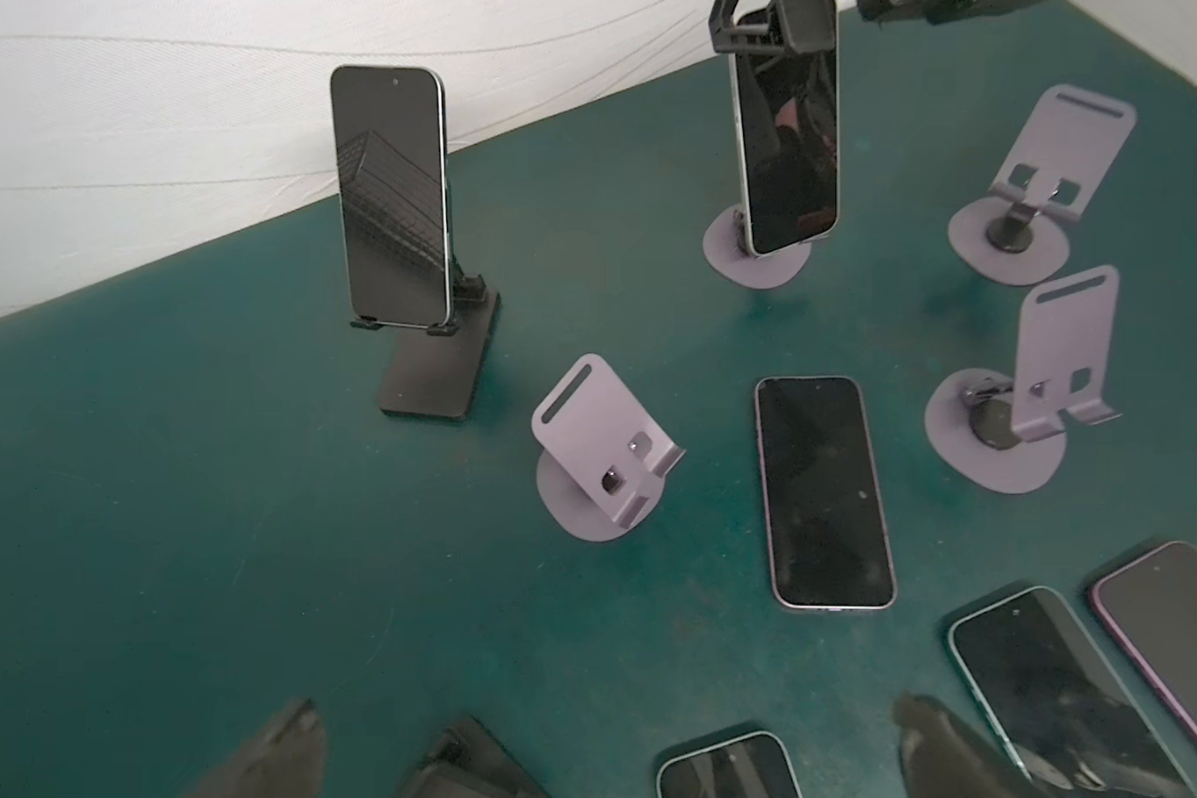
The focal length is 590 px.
If the dark phone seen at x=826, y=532 were knocked straight sideways toward the closer of the photo's left and right edges, which edge would it head for, left or right?
right
Poking the dark phone so it moves away from the image's vertical centre line: left or right side?
left
